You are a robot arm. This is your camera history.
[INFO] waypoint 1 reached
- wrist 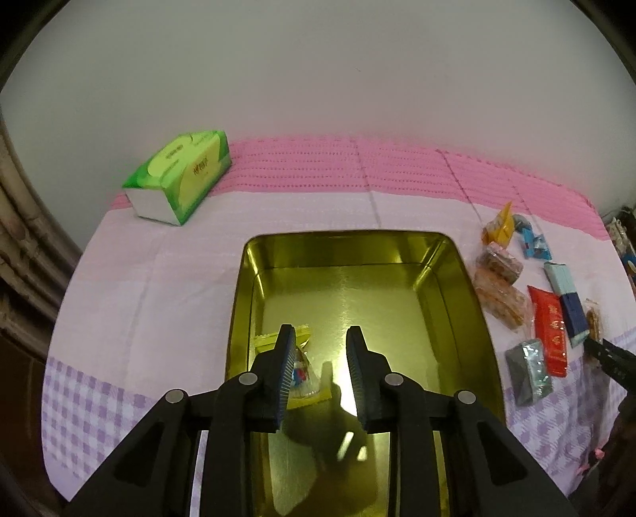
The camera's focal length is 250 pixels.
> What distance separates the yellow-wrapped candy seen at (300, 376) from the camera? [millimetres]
157 mm
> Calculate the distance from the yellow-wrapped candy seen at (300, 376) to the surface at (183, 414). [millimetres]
108 mm
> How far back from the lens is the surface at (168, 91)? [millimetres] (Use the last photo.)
268 mm
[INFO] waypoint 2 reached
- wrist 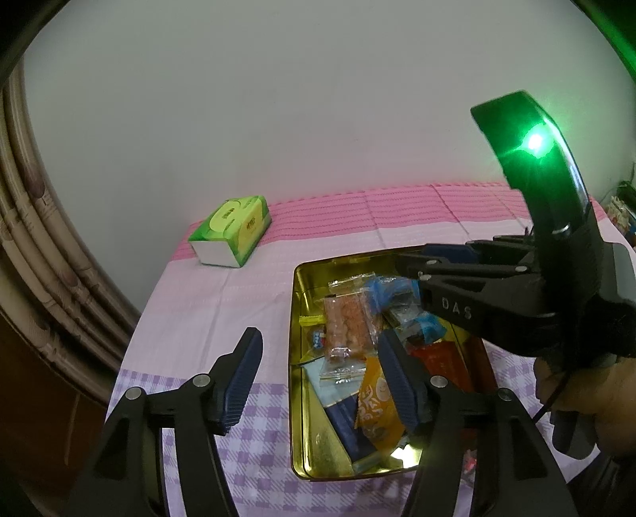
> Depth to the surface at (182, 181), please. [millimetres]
481 mm
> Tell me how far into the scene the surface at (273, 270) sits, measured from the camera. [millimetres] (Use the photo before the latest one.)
215 mm
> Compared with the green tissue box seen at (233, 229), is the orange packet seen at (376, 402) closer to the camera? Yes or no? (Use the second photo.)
yes
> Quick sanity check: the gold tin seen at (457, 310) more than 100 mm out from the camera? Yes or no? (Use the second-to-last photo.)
yes
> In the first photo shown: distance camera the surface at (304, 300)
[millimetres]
205 mm
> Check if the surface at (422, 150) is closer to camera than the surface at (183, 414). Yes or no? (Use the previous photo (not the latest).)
no
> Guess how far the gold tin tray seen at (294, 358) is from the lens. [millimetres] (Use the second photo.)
215 mm
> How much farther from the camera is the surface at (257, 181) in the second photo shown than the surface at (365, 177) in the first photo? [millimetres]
184 mm
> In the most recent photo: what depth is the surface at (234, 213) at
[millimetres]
399 mm
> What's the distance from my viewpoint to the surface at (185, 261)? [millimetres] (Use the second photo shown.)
433 mm
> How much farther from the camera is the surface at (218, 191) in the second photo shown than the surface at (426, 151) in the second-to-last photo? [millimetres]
143 mm
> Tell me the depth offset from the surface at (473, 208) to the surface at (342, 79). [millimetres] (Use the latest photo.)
-57 mm
